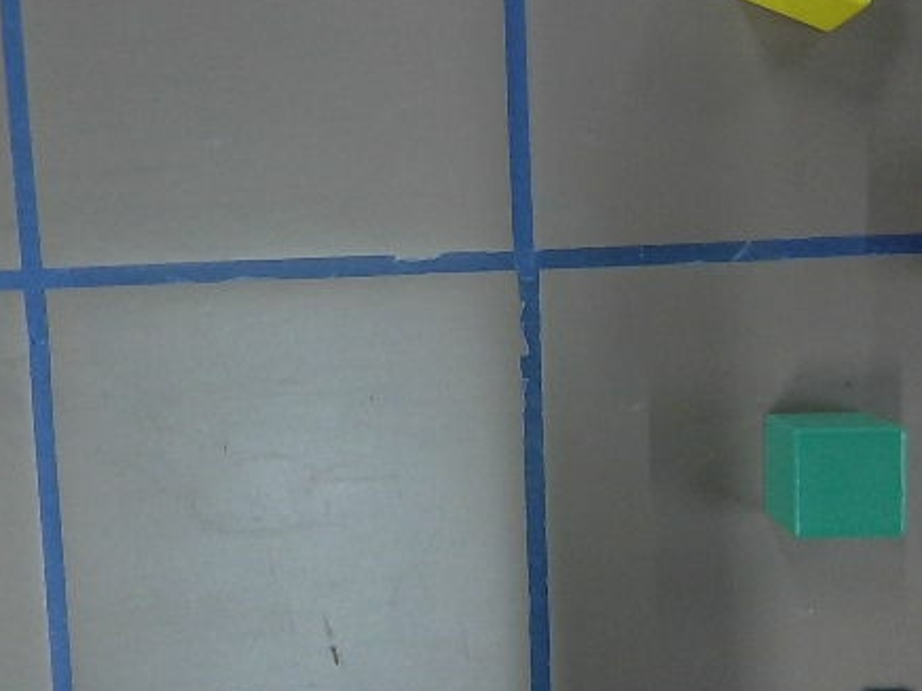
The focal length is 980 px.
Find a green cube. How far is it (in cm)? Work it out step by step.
Position in the image: (834, 465)
Endpoints: (766, 475), (906, 475)
Size in the image = 906 - 766 = 140 px
Actual size ≈ 6.1 cm
Distance from the camera = focal length × actual size / size in the image = 980 × 6.1 / 140 = 42.7 cm
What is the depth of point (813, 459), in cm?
42.8
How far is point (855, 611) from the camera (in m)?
0.484
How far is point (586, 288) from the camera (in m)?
0.472
